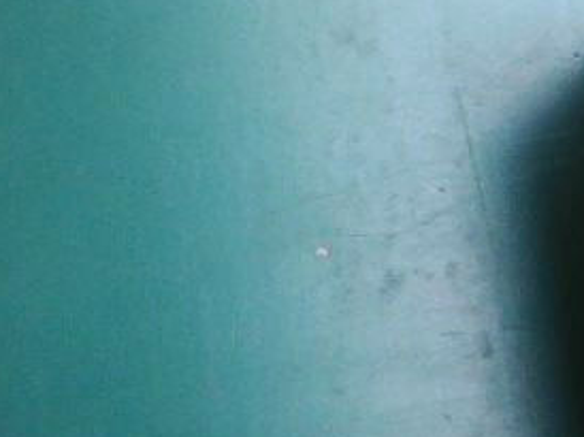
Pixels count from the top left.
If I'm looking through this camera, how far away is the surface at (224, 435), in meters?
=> 0.293 m.
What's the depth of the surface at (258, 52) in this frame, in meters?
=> 0.330 m.
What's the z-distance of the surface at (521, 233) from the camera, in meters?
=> 0.308 m.
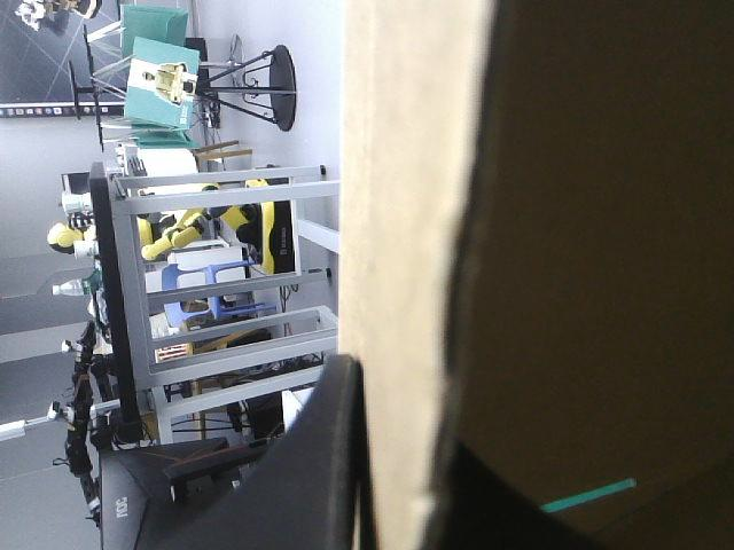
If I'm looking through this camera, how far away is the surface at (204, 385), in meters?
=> 2.607 m.
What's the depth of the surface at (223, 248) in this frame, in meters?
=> 4.758 m.
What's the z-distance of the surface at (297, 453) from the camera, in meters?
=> 0.079 m.
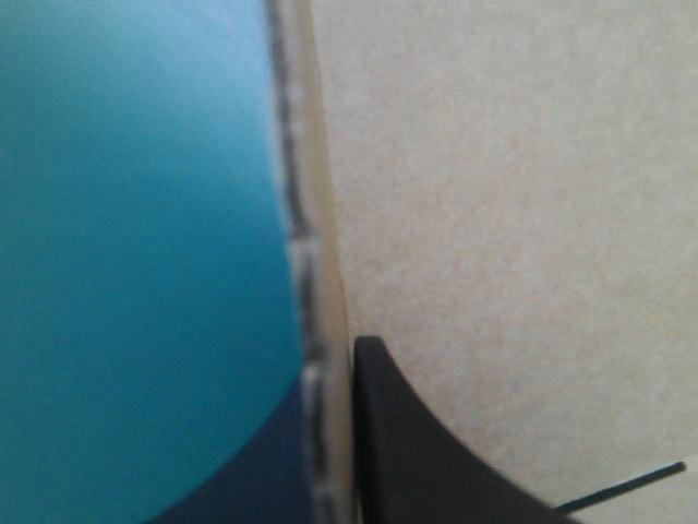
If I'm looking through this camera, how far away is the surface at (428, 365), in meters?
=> 0.228 m.
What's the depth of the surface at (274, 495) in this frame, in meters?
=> 0.063 m.
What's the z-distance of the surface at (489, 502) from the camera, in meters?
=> 0.061 m.
